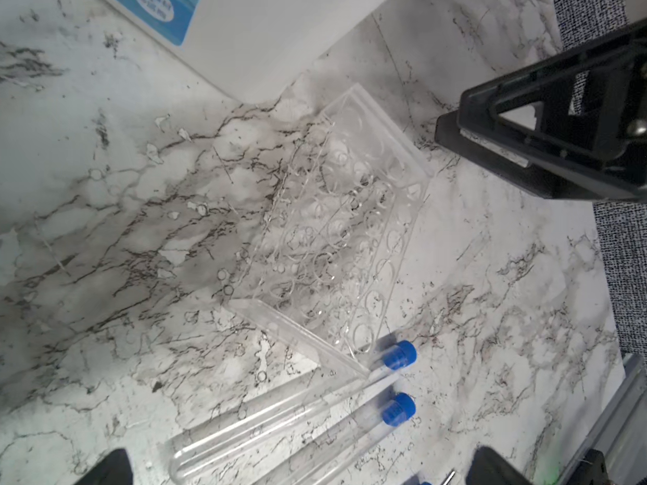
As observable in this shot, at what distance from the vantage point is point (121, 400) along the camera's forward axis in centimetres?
14.1

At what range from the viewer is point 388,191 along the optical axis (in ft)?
0.844

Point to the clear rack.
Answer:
(337,241)

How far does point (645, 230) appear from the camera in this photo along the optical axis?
0.502 m

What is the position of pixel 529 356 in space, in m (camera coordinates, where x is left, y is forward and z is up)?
(-0.199, 0.348, -0.105)

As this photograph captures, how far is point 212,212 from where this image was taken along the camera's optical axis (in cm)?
17.8

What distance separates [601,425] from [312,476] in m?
0.420

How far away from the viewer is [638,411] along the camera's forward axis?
0.499 meters

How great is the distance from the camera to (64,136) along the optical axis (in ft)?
0.471

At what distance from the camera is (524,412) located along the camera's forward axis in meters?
0.330

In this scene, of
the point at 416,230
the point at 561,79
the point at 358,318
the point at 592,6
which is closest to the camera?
the point at 561,79

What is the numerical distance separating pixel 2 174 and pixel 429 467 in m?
0.293

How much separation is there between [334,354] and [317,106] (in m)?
0.146

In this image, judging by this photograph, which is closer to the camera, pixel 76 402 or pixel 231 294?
pixel 76 402

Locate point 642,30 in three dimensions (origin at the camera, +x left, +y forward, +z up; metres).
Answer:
(-0.120, 0.148, 0.075)

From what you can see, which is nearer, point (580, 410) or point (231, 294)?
point (231, 294)

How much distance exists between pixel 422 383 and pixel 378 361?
48 mm

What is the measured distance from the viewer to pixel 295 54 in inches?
5.79
